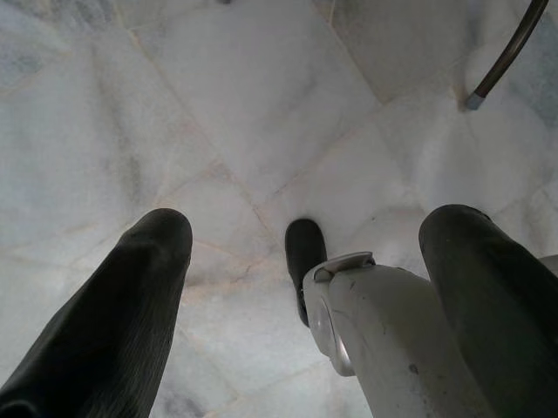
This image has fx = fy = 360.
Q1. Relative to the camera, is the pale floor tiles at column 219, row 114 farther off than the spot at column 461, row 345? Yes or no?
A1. yes

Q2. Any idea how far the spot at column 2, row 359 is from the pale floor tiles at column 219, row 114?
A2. 57.3 centimetres

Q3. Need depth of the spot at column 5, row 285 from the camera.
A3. 61.1 centimetres

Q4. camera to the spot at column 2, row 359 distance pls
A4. 61.8 centimetres

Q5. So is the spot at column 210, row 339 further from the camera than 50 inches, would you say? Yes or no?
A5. no

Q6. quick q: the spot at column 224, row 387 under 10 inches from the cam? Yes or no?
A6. no

